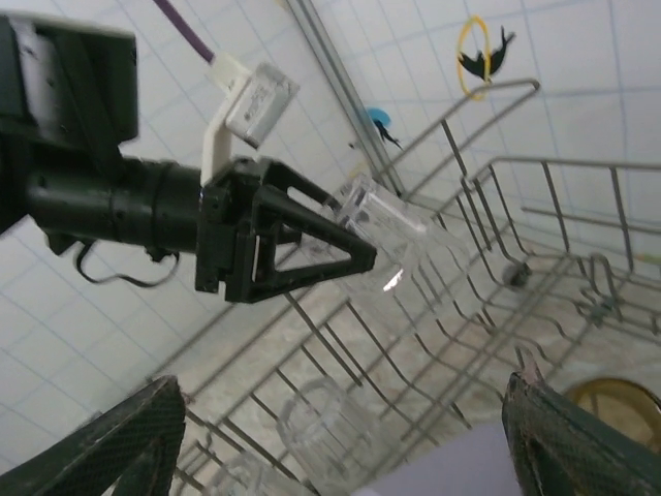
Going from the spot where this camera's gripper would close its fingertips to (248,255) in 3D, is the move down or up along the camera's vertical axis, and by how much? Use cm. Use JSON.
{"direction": "up", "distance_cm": 3.1}

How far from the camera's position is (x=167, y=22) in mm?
632

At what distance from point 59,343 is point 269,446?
1.495 feet

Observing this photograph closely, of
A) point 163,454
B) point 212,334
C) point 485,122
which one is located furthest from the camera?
point 212,334

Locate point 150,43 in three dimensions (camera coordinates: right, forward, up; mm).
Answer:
(-290, 631, 323)

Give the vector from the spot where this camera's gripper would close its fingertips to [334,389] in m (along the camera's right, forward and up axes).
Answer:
(-0.002, 0.251, -0.085)

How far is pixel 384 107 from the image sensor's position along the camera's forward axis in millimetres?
722

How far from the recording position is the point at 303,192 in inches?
11.80

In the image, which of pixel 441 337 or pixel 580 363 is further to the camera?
pixel 441 337

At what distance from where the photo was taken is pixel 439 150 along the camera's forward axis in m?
0.667

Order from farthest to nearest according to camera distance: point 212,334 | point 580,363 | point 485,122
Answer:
point 212,334 → point 485,122 → point 580,363

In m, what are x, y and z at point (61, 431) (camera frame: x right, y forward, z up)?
(-0.510, 0.746, -0.341)

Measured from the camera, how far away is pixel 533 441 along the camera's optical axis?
8.0 cm

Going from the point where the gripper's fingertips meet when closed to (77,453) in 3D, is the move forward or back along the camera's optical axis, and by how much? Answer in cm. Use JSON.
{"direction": "back", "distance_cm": 3.5}

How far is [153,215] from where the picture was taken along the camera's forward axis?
0.239 m

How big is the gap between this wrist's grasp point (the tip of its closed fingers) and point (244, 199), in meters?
0.168

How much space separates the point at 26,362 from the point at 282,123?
0.613 meters

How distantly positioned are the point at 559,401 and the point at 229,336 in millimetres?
722

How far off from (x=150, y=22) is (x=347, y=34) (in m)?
0.311

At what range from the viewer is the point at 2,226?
224mm

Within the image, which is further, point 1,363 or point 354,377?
point 1,363

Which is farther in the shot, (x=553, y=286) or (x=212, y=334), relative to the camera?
(x=212, y=334)

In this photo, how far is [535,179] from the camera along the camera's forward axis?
0.526m

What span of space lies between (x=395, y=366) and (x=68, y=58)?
432 mm

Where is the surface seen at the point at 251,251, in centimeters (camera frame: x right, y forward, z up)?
(-4.5, 22.1, -0.2)

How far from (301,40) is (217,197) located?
2.023ft

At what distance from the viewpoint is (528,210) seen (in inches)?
22.33
